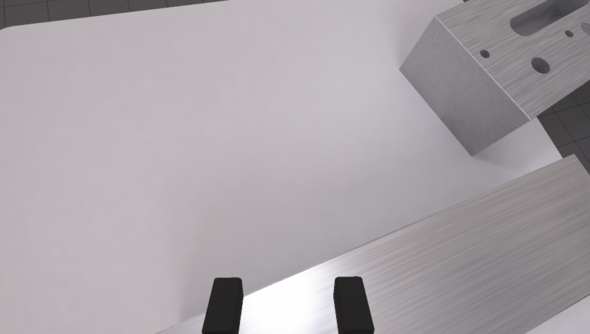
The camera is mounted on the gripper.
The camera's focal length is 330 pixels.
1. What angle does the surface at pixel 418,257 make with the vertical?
~90°.
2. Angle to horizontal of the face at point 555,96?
~0°.
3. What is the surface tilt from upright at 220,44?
~90°.
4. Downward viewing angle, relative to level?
~67°.
